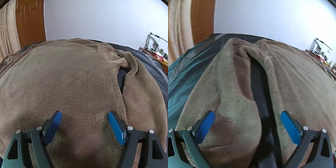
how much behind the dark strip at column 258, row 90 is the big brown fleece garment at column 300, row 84 3.9 centimeters.
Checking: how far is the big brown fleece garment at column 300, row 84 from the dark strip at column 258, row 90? 14.0 centimeters.
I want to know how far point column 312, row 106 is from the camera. 15.3 centimeters.
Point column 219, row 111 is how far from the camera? 11.5 centimeters.
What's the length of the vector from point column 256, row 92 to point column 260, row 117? 5.2 centimeters.
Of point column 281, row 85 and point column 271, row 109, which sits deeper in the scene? Point column 281, row 85.
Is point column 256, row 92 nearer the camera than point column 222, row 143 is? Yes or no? No.
